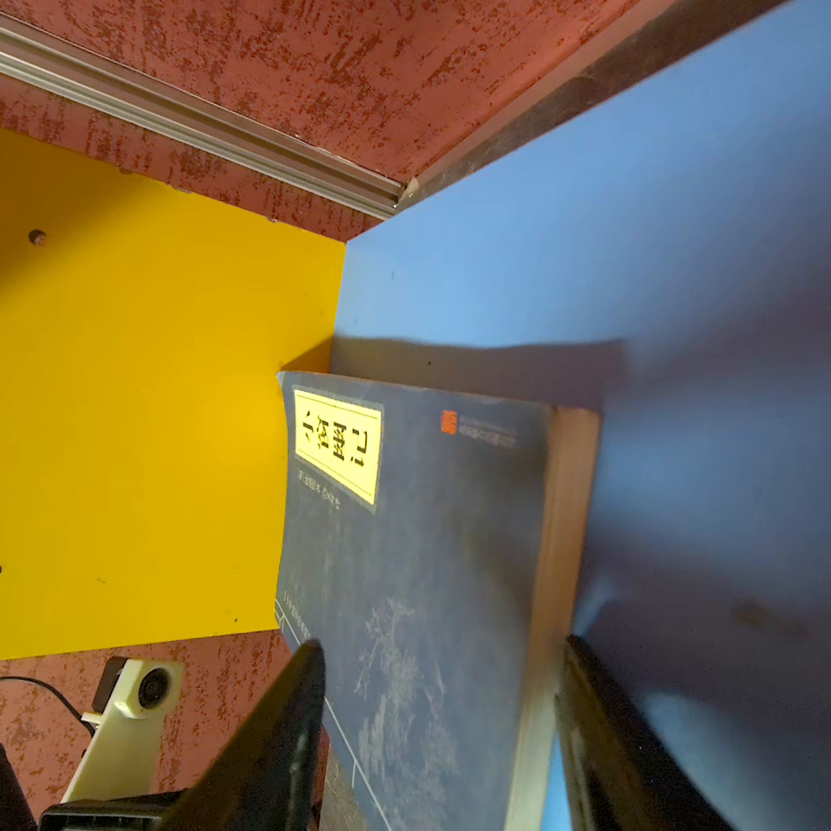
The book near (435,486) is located 44 mm from the end effector's fingertips.
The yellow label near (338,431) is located 107 mm from the end effector's fingertips.
